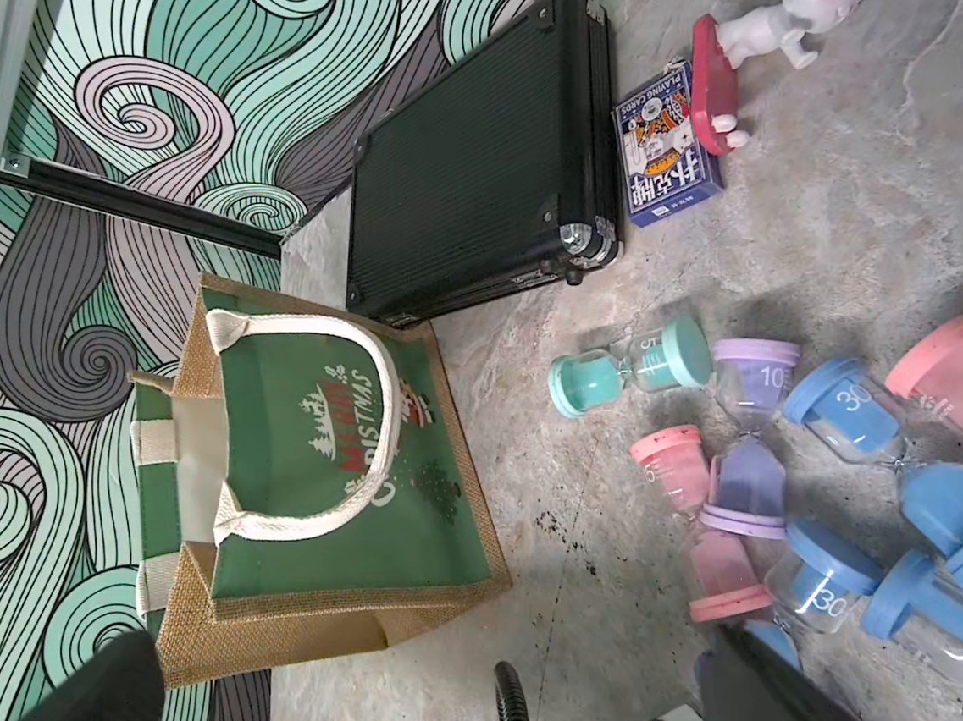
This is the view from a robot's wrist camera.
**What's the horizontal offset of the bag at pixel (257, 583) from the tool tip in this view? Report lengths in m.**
left: 0.100 meters

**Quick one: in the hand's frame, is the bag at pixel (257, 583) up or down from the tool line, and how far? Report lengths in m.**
down: 0.198 meters

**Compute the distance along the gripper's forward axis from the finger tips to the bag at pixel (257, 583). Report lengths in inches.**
approx. 7.5 inches

